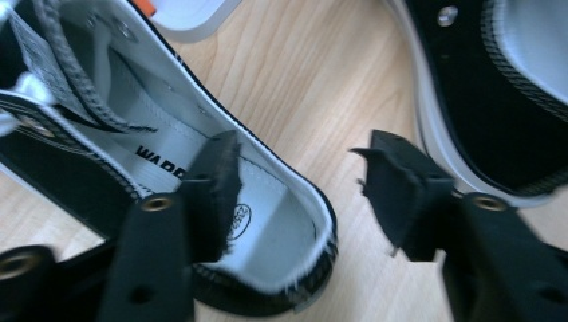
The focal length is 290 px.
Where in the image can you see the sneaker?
(161, 144)

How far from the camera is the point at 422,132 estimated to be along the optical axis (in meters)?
0.154

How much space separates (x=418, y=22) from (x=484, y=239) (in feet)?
0.428

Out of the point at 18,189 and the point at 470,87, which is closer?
the point at 470,87

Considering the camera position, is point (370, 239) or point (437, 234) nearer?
point (437, 234)

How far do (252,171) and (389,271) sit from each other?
0.291 ft

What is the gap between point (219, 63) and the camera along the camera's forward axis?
0.594ft

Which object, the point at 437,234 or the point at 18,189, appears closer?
the point at 437,234

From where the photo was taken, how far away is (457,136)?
131 mm

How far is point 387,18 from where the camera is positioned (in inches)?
7.60

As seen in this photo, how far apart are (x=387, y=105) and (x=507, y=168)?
0.073m

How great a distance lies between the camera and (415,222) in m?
0.078

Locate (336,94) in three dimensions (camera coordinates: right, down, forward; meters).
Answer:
(0.032, -0.040, 0.176)

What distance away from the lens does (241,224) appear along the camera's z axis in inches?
6.04

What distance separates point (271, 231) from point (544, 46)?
0.564 feet

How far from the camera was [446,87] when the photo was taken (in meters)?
0.135

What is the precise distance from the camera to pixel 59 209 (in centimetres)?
15.5

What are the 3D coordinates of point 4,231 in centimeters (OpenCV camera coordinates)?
(-14.7, 3.7, 15.2)
